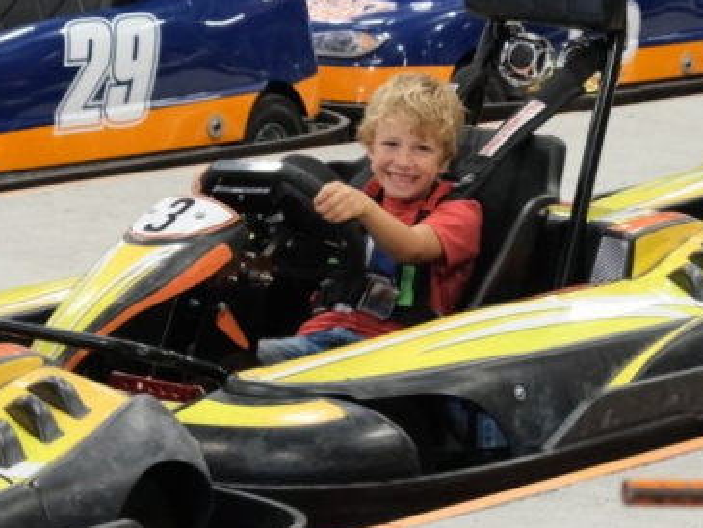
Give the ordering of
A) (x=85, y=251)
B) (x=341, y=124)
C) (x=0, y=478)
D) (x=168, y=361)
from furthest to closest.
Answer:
(x=341, y=124)
(x=85, y=251)
(x=168, y=361)
(x=0, y=478)

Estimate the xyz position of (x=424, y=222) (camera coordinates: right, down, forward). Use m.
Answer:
(0.12, -0.07, 9.40)

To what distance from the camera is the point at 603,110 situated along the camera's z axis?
10291mm

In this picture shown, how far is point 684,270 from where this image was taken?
10.0 metres

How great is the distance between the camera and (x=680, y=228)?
1028cm

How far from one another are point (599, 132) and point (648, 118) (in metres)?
7.19

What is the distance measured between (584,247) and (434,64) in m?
7.66

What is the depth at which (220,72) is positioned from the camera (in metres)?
15.9

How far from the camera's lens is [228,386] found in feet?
28.8

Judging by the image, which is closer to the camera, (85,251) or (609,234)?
(609,234)

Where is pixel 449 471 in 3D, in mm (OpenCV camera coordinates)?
(158, 332, 9083)

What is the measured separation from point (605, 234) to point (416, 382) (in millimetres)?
1328

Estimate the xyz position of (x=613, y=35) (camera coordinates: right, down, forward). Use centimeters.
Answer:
(48, -42, 1032)

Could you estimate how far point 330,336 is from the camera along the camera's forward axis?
367 inches

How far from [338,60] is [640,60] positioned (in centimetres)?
161

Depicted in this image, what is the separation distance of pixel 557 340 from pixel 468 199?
48cm

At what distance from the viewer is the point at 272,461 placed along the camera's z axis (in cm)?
852

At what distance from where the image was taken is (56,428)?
7460 millimetres

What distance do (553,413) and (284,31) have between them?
710cm

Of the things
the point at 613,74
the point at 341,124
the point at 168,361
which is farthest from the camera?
the point at 341,124

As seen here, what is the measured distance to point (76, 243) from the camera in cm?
1307

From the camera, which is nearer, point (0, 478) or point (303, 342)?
point (0, 478)

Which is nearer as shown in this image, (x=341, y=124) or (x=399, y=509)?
(x=399, y=509)
